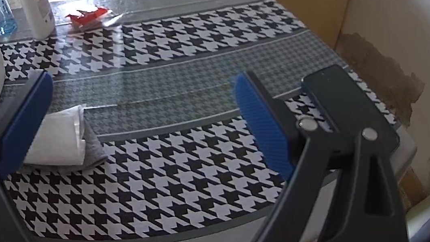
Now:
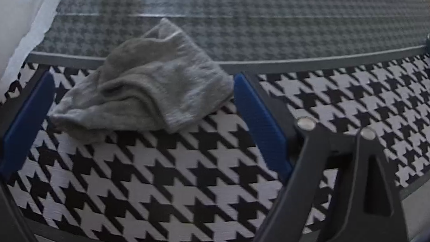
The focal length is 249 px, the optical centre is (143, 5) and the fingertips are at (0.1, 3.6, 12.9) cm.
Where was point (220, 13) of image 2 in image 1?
[109, 103]
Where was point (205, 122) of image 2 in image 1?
[97, 169]
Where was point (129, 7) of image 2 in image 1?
[54, 106]
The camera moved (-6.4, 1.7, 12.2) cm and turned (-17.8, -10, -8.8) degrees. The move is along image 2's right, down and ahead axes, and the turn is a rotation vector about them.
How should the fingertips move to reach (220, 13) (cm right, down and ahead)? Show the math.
Same point in image 1: (109, 103)
Lens distortion: too large to triangulate
Depth ≈ 20.1 cm
Right of the camera ≈ 6.4 cm
Down from the camera ≈ 0.7 cm
Offset = (right, down, depth) - fingertips = (6.4, 0.7, 20.1) - (0.1, 3.6, 12.9) = (6.3, -2.9, 7.2) cm
Between the fingers? no
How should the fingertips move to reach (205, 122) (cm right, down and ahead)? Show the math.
Same point in image 1: (97, 169)
Lens distortion: too large to triangulate
Depth ≈ 13.7 cm
Right of the camera ≈ 3.8 cm
Down from the camera ≈ 7.2 cm
Offset = (right, down, depth) - fingertips = (3.8, 7.2, 13.7) - (0.1, 3.6, 12.9) = (3.7, 3.6, 0.8) cm
Between the fingers? no
